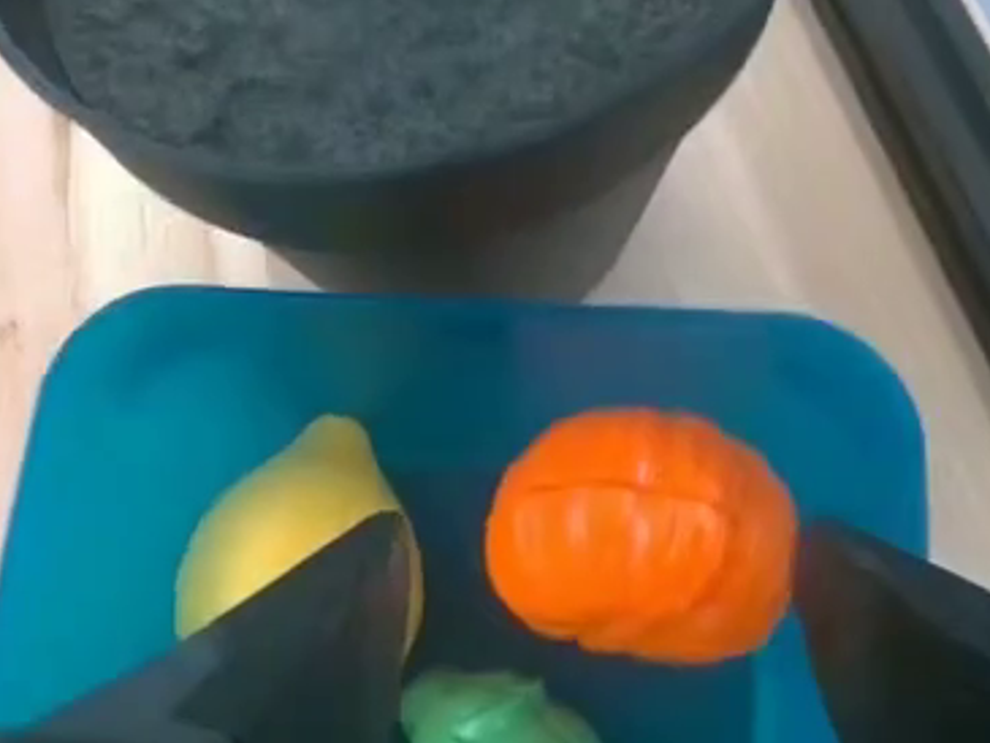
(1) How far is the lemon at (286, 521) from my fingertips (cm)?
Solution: 6.1
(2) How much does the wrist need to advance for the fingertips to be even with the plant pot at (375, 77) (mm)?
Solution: 33
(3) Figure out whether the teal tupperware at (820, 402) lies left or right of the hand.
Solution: right
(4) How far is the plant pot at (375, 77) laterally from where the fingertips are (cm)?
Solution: 2.8 left
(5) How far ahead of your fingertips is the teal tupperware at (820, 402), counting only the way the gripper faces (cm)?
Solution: 3.1
